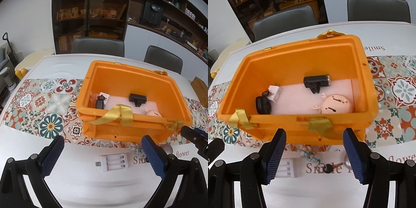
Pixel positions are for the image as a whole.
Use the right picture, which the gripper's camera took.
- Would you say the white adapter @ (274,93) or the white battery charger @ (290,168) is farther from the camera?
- the white adapter
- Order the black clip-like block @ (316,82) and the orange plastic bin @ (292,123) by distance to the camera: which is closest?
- the orange plastic bin
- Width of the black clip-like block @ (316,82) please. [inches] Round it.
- 2 in
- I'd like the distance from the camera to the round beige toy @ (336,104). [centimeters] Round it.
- 28 cm
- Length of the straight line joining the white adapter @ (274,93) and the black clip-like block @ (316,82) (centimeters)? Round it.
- 12 cm
